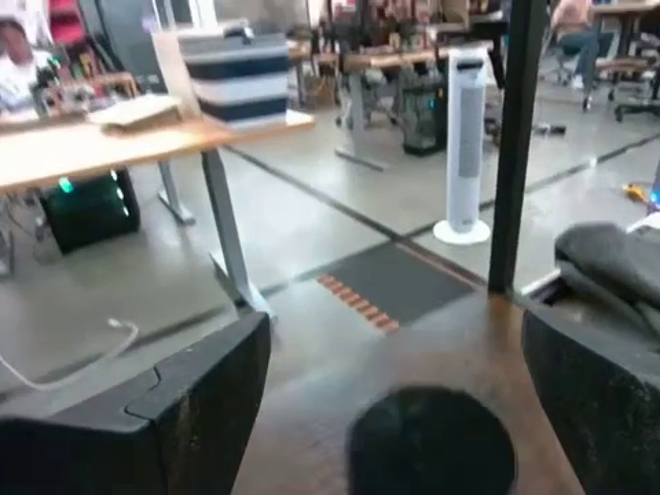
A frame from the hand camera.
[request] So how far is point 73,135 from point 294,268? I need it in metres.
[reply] 1.090 m
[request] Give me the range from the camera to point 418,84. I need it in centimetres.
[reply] 338.9 cm
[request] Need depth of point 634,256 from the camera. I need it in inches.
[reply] 18.5 in
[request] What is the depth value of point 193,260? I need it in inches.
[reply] 97.6 in
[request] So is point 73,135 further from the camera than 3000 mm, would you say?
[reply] No
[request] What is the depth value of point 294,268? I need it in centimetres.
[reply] 226.3 cm
